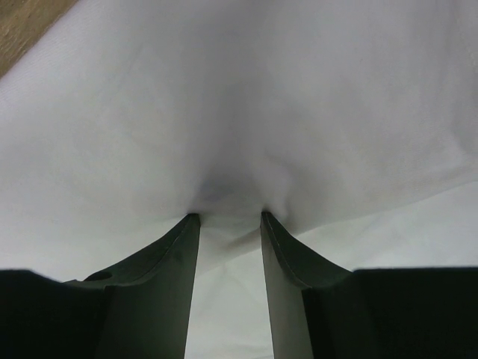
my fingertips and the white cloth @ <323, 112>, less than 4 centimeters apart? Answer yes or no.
No.
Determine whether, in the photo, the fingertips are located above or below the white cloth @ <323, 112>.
Below.
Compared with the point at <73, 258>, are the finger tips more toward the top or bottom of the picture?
Top.
